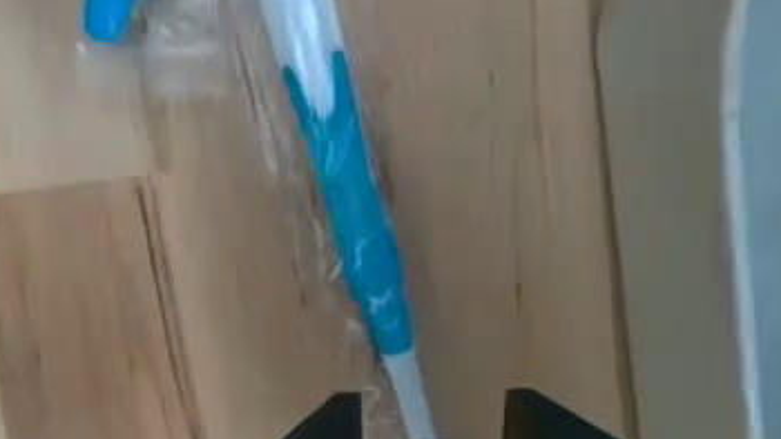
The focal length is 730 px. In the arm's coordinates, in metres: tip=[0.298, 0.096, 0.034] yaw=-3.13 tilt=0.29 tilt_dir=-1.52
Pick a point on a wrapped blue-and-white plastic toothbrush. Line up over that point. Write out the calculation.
Wrapped blue-and-white plastic toothbrush: at (360, 246)
Going straight down, the gripper lands at: (430, 366)
Offset right in the image ≈ -0.015 m
Offset up in the image ≈ 0.025 m
Image right, in the arm's axes = (cos(yaw), sin(yaw)) = (cos(-3.13), sin(-3.13)) = (-1.000, -0.012)
Image up, in the arm's axes = (-sin(yaw), cos(yaw)) = (0.012, -1.000)
Move = offset right * image right + offset up * image up = -0.015 * (-1.000, -0.012) + 0.025 * (0.012, -1.000) = (0.015, -0.025) m
Goal = tip + move = (0.298, 0.096) + (0.015, -0.025) = (0.313, 0.071) m
Distance to move = sqrt(0.015^2 + (-0.025)^2) = 0.029 m
Lined up already (within 0.02 m)? 0.029 >= 0.02, so no
